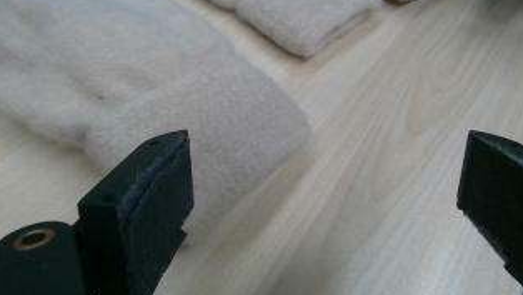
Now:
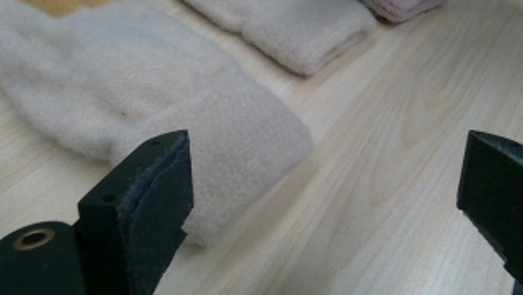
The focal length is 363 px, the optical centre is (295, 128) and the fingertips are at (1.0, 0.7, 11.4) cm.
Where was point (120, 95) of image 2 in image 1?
[97, 76]
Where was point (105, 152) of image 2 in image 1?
[79, 139]
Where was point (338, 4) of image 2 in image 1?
out of view
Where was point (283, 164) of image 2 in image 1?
[277, 155]
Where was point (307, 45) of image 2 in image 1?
[306, 24]
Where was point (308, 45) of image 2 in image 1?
[308, 24]
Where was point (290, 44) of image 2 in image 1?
[288, 22]
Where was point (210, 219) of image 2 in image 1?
[195, 216]
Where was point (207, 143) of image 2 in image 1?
[193, 131]
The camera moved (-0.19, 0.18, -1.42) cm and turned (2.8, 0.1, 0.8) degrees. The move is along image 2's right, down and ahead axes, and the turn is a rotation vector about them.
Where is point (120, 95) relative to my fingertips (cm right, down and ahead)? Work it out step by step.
Match in image 1: (97, 76)
Lens distortion: small
Without the rotation = (97, 76) rotated by (-2.8, -0.1, -0.8) degrees = (97, 97)
Parallax in x = 97 - 120 = -23 px
Pixels from centre = 97 - 295 = -198 px
Depth = (focal length · move right - pixels from centre · move ahead) / parallax = (363 · (-0.19) - (-198) · (-1.42)) / (-23) = (-68.97 - 281.16) / (-23) = -350.13 / (-23) = 15.2 cm
Right of the camera = (x - centre x) · depth / focal length = (120 - 295) · 15.2 / 363 = -7.3 cm
Down from the camera = (y - centre y) · depth / focal length = (95 - 128) · 15.2 / 363 = -1.4 cm
From the fingertips = (right, down, depth) - fingertips = (-7.3, -1.4, 15.2) - (1.0, 0.7, 11.4) = (-8.3, -2.1, 3.8) cm
Would the fingertips close on that exact spot? no
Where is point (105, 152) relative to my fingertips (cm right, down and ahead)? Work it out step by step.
Match in image 1: (79, 139)
Lens distortion: small
Without the rotation = (79, 139) rotated by (-2.8, -0.1, -0.8) degrees = (78, 160)
Parallax in x = 78 - 105 = -27 px
Pixels from centre = 78 - 295 = -217 px
Depth = (focal length · move right - pixels from centre · move ahead) / parallax = (363 · (-0.19) - (-217) · (-1.42)) / (-27) = (-68.97 - 308.14) / (-27) = -377.11 / (-27) = 14.0 cm
Right of the camera = (x - centre x) · depth / focal length = (105 - 295) · 14.0 / 363 = -7.3 cm
Down from the camera = (y - centre y) · depth / focal length = (152 - 128) · 14.0 / 363 = 0.9 cm
From the fingertips = (right, down, depth) - fingertips = (-7.3, 0.9, 14.0) - (1.0, 0.7, 11.4) = (-8.3, 0.2, 2.6) cm
Would the fingertips close on that exact spot? no
